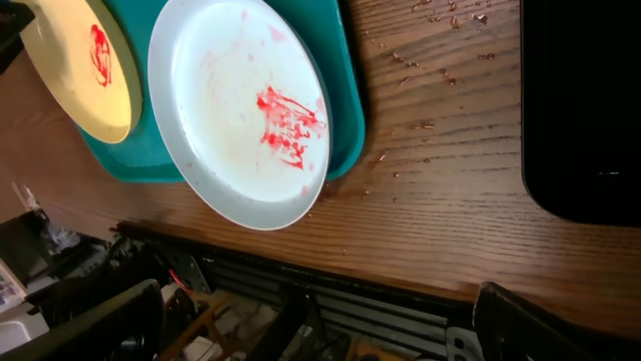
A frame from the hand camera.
the light-blue plate at x=240, y=109 in-plane TCP correction: 6.5 centimeters to the left, 1.2 centimeters up.
fingertip plane to the light-blue plate at x=240, y=109: 19.6 centimeters.
